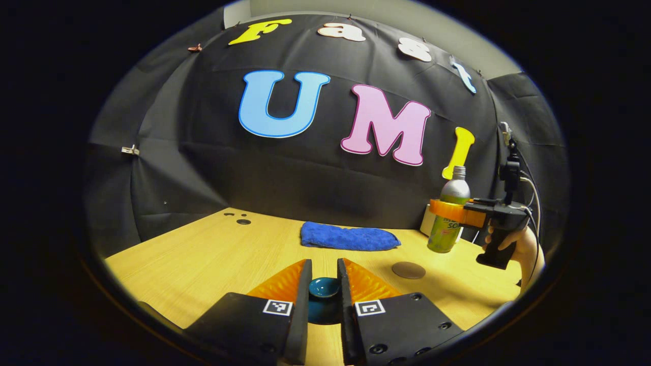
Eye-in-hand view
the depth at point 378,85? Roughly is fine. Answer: 53 centimeters.
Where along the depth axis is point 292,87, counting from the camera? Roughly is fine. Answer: 50 centimeters.
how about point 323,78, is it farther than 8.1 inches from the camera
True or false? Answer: True.
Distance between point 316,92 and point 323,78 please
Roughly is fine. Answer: 8 centimeters.
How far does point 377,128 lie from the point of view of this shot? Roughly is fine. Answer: 57 centimeters.
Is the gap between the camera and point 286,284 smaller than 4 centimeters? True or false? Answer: False.
